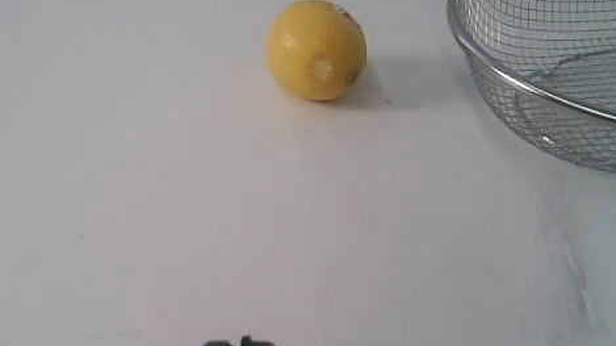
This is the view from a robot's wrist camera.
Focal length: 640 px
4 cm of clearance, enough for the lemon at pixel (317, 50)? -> no
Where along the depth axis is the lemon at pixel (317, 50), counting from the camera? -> 14.3 in
